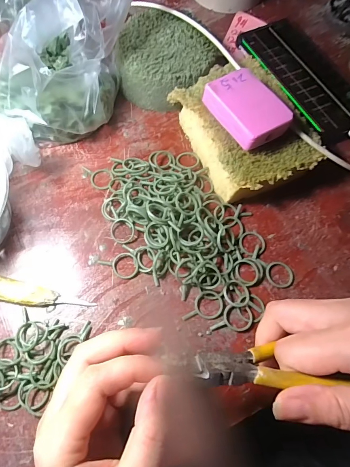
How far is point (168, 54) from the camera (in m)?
0.301
